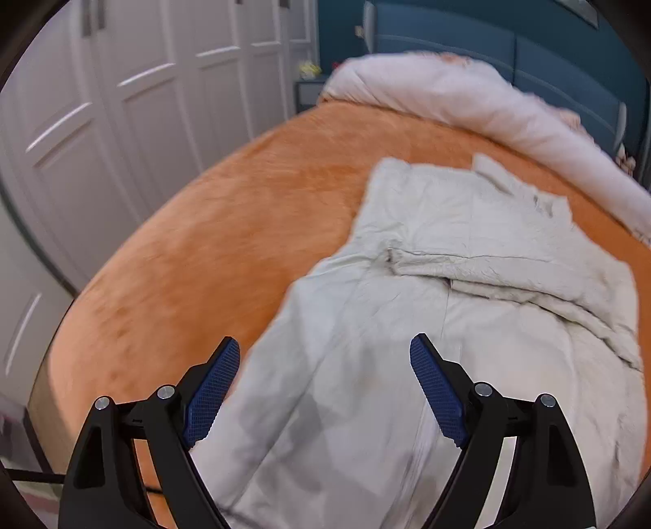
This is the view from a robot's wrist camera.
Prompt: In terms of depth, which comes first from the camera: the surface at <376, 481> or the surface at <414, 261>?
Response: the surface at <376, 481>

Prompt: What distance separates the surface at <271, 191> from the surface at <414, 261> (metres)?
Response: about 0.251m

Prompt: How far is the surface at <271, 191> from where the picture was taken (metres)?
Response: about 0.383m

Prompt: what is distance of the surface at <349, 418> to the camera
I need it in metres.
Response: about 0.152m

